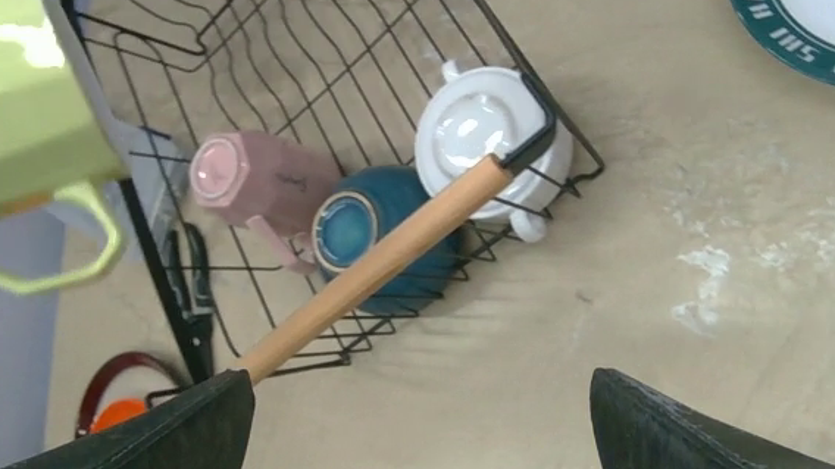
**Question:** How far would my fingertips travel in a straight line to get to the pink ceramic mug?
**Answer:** The pink ceramic mug is 14.3 inches away.

